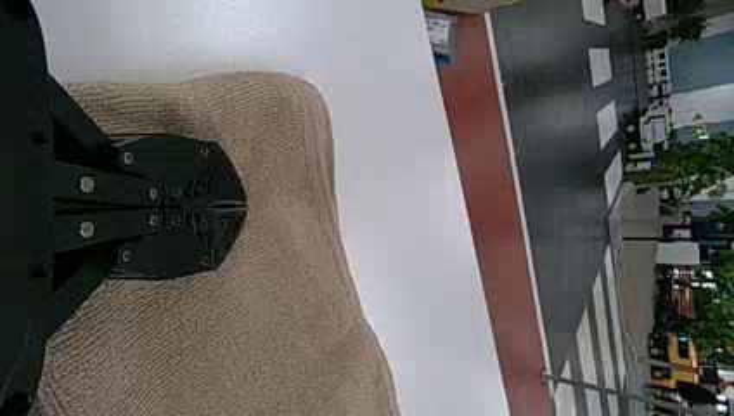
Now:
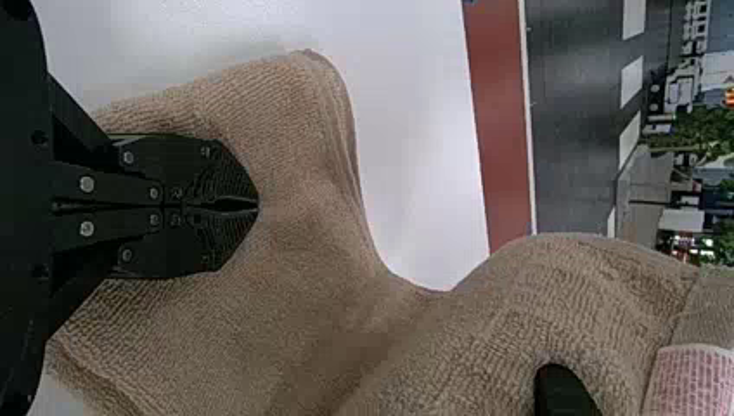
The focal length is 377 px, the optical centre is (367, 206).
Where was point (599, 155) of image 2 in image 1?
[587, 195]
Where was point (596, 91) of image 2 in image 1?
[575, 134]
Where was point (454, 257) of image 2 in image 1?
[447, 326]
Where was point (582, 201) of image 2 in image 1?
[576, 242]
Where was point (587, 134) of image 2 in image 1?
[572, 176]
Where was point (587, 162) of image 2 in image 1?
[576, 202]
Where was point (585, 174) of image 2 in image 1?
[576, 214]
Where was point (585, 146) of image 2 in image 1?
[572, 188]
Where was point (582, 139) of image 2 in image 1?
[568, 181]
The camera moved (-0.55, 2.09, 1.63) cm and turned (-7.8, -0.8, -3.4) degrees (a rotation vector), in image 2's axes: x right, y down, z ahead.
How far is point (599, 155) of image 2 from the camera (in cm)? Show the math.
Match in image 1: (587, 195)
Lens distortion: small
Without the rotation = (587, 195) rotated by (7.8, 0.8, 3.4) degrees = (598, 156)
Disparity in x = 598 - 599 = -1 px, too small to triangulate
Estimated depth ≈ 355.4 cm
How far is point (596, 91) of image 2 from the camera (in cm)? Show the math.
Match in image 1: (575, 134)
Lens distortion: small
Without the rotation = (575, 134) rotated by (7.8, 0.8, 3.4) degrees = (595, 92)
Disparity in x = 595 - 596 = -1 px, too small to triangulate
Estimated depth ≈ 327.8 cm
